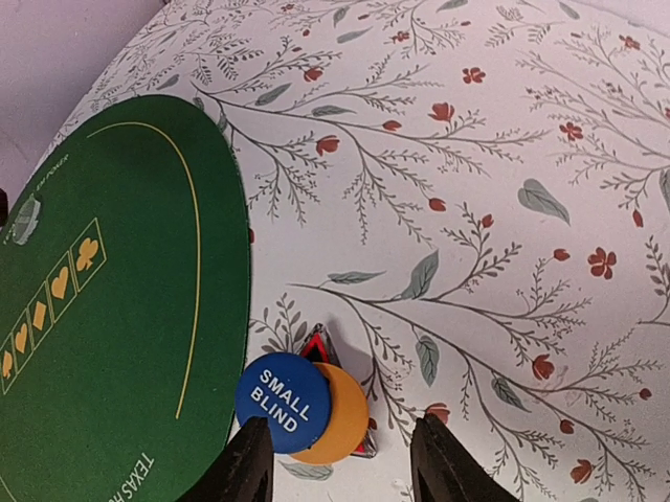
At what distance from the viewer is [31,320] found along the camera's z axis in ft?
0.84

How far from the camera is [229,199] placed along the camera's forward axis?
0.22 metres

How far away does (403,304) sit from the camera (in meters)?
0.17

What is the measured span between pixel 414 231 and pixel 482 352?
0.227 ft

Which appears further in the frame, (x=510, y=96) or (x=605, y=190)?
(x=510, y=96)

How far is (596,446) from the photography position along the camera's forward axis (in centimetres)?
11.5

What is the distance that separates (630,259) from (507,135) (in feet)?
0.32

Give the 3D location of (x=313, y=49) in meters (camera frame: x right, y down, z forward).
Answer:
(-0.019, -0.161, 0.258)

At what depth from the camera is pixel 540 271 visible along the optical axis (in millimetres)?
152

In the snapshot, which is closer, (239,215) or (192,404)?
(192,404)

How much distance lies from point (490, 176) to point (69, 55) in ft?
1.98

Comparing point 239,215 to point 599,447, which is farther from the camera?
point 239,215

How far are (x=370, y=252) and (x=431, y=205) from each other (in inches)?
1.61

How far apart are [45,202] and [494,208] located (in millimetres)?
450

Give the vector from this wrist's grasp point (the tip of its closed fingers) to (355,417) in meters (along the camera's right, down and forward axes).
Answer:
(0.007, 0.020, 0.048)

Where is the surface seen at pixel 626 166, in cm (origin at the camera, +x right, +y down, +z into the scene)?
(16.5, -4.7, 15.3)

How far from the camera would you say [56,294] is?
9.98 inches

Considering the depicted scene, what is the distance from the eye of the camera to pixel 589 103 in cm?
17.3

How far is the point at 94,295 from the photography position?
0.23 m

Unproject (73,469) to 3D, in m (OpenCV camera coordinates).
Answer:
(-0.202, 0.169, 0.185)

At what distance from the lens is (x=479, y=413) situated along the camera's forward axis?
0.455 ft

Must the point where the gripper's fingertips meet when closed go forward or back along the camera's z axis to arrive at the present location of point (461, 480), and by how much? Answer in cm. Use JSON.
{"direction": "back", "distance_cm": 3.5}

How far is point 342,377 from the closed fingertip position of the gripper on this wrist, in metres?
0.06

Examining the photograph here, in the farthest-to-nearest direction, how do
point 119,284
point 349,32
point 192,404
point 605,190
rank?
point 349,32
point 119,284
point 192,404
point 605,190

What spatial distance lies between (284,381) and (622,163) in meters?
0.21

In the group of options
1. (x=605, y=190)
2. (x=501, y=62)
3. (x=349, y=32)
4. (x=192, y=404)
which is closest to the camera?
(x=605, y=190)

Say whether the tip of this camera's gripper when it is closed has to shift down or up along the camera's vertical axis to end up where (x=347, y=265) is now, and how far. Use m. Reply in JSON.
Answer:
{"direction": "up", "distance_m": 0.044}
